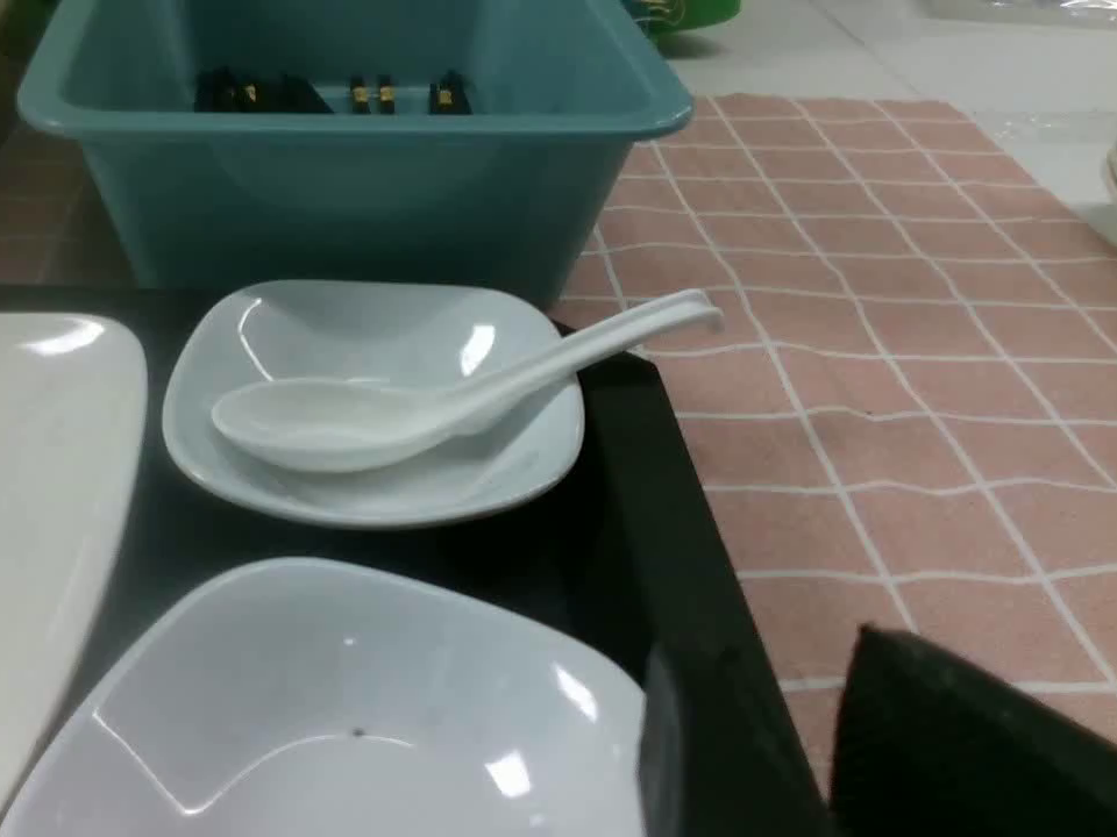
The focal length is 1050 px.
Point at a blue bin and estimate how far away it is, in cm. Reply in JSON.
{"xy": [408, 195], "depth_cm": 37.0}
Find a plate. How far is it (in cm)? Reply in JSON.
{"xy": [404, 335], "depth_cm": 37.8}
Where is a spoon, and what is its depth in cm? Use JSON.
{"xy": [320, 426], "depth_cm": 35.4}
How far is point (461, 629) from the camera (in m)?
0.258
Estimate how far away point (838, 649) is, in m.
0.299
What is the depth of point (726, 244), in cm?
48.8
